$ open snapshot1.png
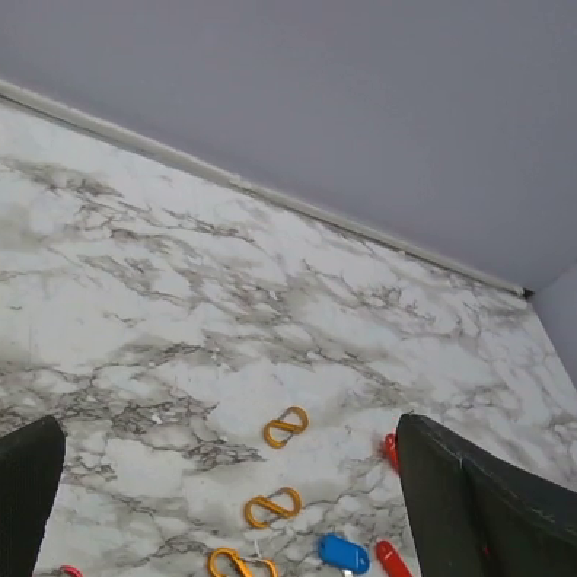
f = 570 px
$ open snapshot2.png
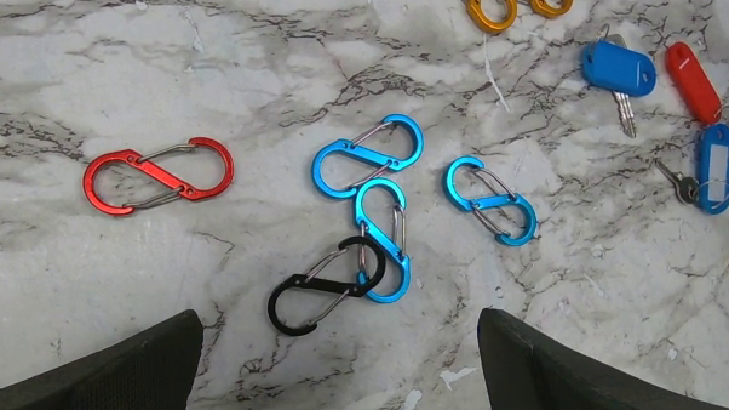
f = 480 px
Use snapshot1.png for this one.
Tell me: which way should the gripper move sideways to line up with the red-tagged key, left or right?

right

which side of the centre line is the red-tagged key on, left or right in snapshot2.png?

right

